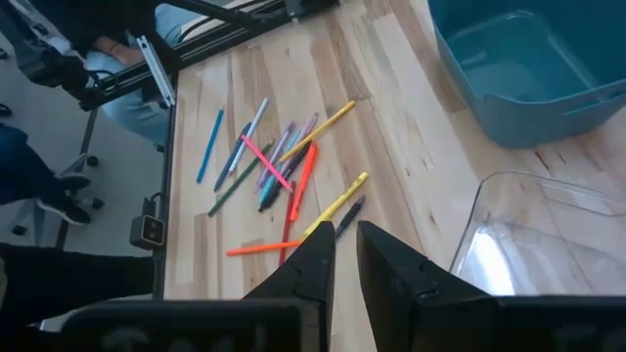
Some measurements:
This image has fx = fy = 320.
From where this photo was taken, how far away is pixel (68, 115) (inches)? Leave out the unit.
94.2
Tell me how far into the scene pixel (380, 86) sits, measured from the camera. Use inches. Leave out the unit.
21.2
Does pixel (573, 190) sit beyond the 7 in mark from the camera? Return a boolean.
True
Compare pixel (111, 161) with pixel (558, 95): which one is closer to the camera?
pixel (558, 95)
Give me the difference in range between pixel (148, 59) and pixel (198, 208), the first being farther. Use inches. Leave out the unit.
5.3
